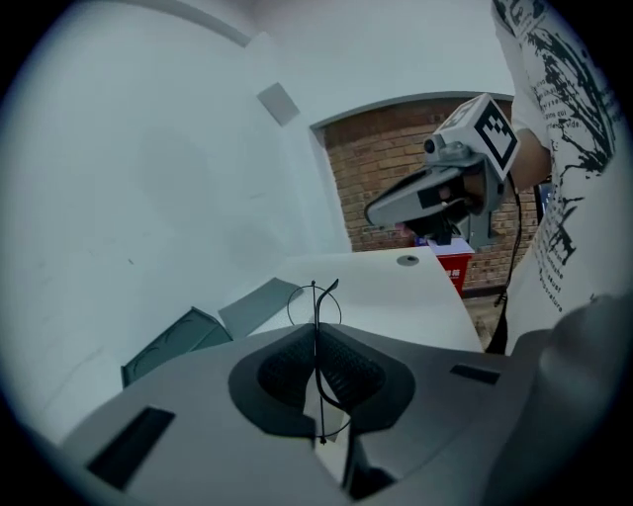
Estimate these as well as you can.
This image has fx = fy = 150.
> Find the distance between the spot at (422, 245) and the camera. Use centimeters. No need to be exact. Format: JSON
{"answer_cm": 86}
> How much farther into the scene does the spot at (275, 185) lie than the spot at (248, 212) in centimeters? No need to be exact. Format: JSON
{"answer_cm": 15}
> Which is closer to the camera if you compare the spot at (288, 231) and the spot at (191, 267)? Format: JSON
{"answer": "spot at (191, 267)"}
